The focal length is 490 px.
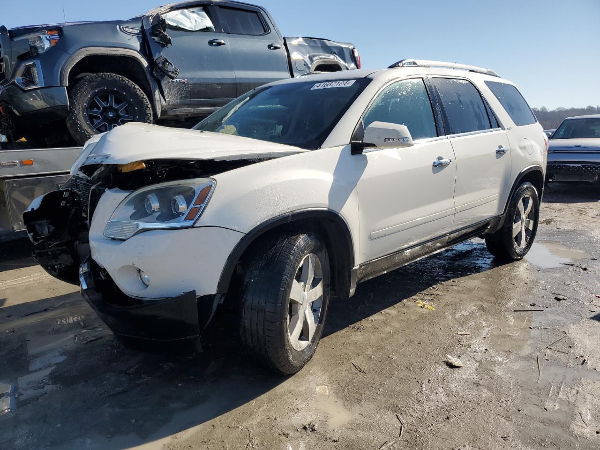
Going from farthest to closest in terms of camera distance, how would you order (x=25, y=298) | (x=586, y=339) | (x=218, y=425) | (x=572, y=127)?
(x=572, y=127) → (x=25, y=298) → (x=586, y=339) → (x=218, y=425)

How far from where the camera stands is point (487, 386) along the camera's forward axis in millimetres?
2688

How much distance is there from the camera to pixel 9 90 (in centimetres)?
457

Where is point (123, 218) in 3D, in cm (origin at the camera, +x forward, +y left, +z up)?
(241, 87, 3)

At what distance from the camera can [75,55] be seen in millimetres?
4848

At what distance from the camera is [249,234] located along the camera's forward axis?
239cm

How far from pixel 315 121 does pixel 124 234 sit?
1.47m

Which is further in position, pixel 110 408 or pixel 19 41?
pixel 19 41

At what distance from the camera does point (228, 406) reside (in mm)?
2498

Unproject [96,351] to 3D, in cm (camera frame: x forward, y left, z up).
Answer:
(308, 128, -80)

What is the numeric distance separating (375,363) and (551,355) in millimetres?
1112

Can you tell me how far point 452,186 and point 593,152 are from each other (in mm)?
7856

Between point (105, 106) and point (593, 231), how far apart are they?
252 inches

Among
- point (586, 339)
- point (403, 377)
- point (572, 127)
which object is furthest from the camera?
point (572, 127)

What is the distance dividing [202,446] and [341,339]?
4.32ft

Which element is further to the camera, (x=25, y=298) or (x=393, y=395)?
(x=25, y=298)

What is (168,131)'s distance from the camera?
9.26ft

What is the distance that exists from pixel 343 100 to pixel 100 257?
6.04 ft

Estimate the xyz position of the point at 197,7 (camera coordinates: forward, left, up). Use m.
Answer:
(6.09, 1.28, 2.71)

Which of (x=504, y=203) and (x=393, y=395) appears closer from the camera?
(x=393, y=395)

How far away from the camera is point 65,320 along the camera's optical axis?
142 inches

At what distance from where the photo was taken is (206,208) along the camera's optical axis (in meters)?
2.29

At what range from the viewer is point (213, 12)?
6188 millimetres
